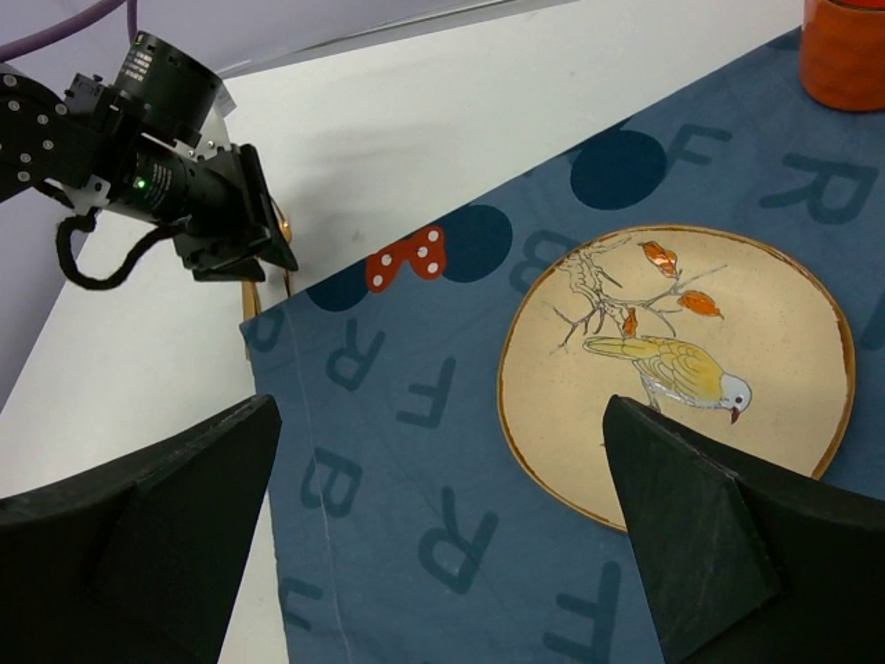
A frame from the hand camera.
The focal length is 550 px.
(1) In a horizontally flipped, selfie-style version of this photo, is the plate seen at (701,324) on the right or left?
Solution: Left
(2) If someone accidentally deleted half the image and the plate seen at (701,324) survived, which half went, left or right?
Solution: Left
